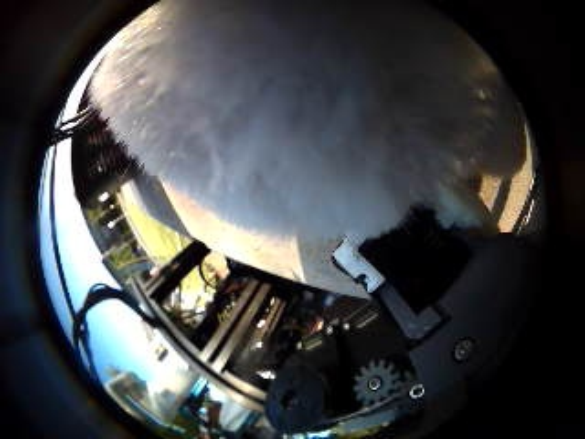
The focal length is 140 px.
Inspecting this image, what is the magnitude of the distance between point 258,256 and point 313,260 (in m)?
0.070

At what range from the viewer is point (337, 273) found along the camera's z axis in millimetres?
126

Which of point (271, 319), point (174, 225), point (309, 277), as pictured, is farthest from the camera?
point (271, 319)

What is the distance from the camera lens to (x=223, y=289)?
1.155ft

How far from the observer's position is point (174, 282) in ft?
0.853

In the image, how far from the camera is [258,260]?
168 millimetres

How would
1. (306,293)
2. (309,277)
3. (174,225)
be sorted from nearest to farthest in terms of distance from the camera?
(309,277), (174,225), (306,293)

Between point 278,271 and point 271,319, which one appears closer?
point 278,271

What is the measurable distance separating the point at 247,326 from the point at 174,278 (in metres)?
0.233

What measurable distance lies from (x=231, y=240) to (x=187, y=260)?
0.259 meters

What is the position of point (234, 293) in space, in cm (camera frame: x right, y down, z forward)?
(-16.3, 22.5, 35.1)

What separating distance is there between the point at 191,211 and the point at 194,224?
2.6cm

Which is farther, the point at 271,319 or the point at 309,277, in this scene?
the point at 271,319

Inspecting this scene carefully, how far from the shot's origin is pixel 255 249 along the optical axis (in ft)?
0.511

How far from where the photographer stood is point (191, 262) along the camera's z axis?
0.312 m

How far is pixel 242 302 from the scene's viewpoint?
0.725 ft

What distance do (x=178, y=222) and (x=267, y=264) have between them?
197mm

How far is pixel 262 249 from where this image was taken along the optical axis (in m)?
0.150

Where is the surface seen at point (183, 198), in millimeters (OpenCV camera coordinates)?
(-147, -24, 159)

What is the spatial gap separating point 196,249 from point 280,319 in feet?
1.141

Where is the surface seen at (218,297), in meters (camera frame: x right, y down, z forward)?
(-0.220, 0.246, 0.351)

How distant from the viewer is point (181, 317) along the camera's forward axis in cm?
27.3
